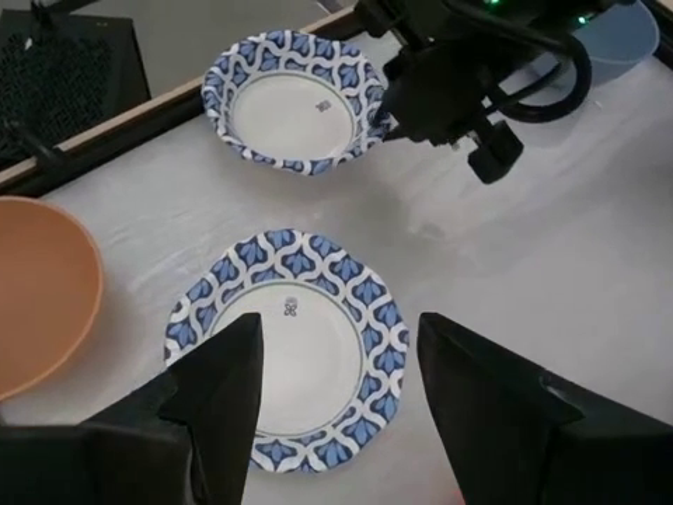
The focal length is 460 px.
| the surface at <149, 77> distance to camera | 156.1 centimeters |
| lens-to-surface at <356, 288> distance | 39.0 centimeters |
| 3D distance between the surface at <518, 295> and the surface at <154, 410> | 44.7 centimeters |
